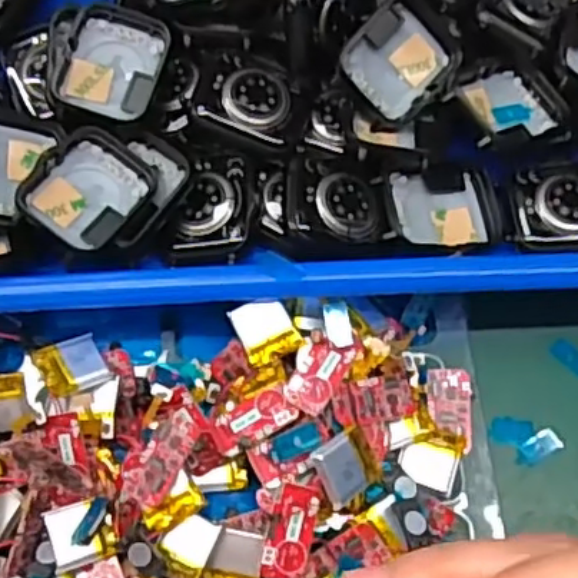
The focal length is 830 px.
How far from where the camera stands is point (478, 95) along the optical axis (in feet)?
1.022

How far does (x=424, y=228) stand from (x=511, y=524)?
10.6 centimetres

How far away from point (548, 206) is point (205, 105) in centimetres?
12.8

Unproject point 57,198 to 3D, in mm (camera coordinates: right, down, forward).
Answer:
(-79, -31, 278)

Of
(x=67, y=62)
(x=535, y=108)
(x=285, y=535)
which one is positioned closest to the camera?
(x=285, y=535)

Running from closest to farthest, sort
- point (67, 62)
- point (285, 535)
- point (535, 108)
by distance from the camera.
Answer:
point (285, 535) → point (67, 62) → point (535, 108)

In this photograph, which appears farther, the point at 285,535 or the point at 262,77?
the point at 262,77

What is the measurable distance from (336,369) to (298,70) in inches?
4.42

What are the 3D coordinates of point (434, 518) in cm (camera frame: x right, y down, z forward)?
(4.6, 7.3, 27.1)

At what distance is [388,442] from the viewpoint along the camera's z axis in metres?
0.272

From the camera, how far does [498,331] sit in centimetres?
31.3

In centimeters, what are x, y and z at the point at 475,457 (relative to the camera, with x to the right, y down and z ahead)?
(6.2, 5.6, 28.3)

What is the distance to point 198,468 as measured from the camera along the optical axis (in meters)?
0.275

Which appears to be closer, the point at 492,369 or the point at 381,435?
the point at 381,435

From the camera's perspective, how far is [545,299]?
31.7 cm

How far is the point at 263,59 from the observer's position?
305 mm

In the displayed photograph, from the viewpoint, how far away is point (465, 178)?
0.311m

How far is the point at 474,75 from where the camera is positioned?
12.27 inches

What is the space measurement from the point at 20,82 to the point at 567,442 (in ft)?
0.776

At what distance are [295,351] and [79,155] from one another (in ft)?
0.334

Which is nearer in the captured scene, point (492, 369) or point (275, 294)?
point (275, 294)

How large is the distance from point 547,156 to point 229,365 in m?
0.141

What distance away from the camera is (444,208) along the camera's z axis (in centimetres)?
30.8
